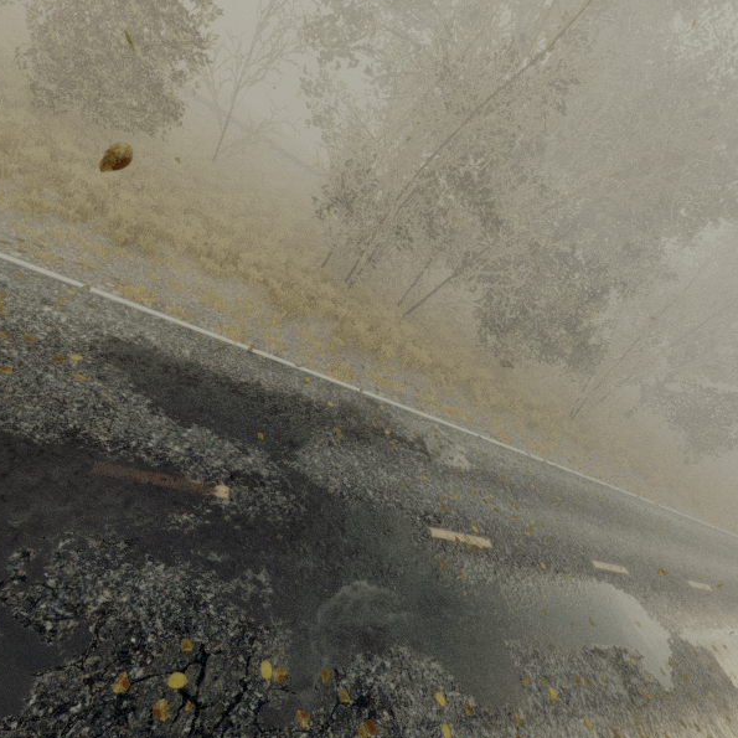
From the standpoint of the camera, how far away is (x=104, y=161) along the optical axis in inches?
29.0

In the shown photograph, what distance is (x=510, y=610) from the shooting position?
6.28 metres

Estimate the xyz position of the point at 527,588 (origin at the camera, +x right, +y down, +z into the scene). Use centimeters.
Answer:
(279, 387, 697)

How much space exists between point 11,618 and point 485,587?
19.6 feet

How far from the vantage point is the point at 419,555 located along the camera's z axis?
6059 mm

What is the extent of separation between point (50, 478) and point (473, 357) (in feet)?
48.6

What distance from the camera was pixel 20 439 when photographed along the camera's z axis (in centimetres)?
400

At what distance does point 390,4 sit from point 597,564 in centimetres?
1830

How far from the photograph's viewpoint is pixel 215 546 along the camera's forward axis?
4.33 meters

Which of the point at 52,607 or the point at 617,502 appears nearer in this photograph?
the point at 52,607

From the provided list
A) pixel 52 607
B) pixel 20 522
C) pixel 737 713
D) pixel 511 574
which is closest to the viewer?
pixel 52 607

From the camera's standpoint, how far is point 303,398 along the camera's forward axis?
755 cm

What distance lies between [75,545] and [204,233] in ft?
30.7

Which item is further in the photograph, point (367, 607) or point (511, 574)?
point (511, 574)

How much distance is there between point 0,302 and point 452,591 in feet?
24.6

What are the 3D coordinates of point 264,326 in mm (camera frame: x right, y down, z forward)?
(-2457, -980, 9293)

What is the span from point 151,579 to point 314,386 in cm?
484

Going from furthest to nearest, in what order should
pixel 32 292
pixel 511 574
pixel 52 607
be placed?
1. pixel 511 574
2. pixel 32 292
3. pixel 52 607

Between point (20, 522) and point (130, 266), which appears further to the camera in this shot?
point (130, 266)

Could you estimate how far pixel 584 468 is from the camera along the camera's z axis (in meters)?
14.4

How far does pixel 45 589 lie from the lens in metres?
3.23

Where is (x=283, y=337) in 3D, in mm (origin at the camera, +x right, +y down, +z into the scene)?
(-2040, -725, 9390)

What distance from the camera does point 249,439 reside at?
231 inches
